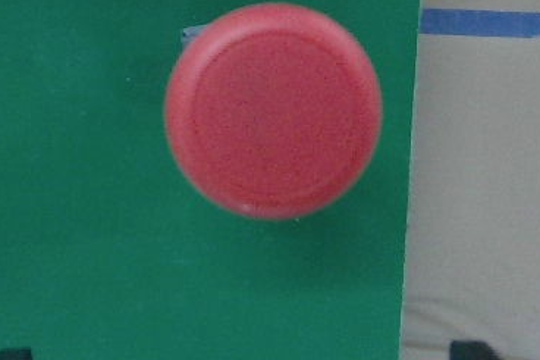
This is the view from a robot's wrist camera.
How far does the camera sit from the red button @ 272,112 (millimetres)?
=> 150
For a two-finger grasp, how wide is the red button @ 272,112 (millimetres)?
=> 51
